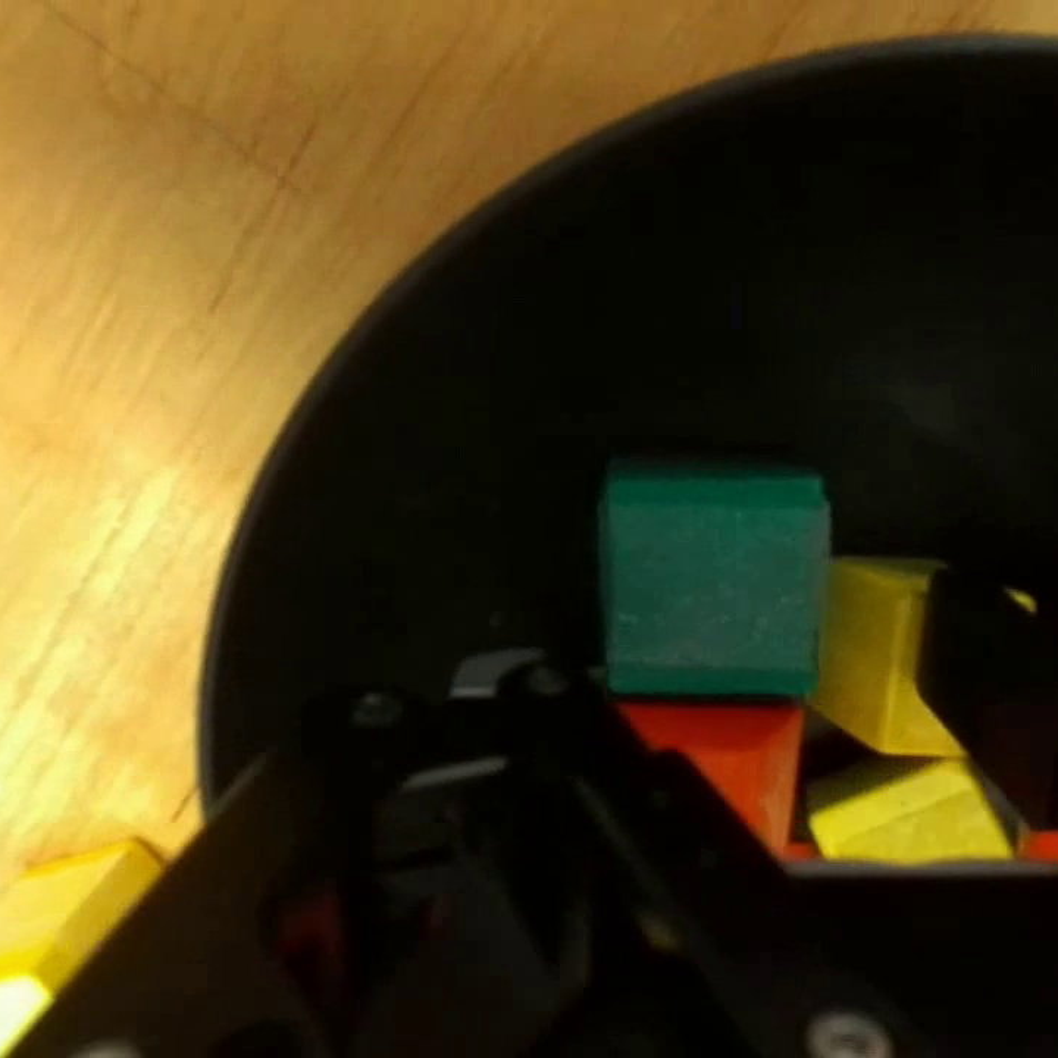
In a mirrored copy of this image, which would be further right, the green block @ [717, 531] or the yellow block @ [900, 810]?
the green block
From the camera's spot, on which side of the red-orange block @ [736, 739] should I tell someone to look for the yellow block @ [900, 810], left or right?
right
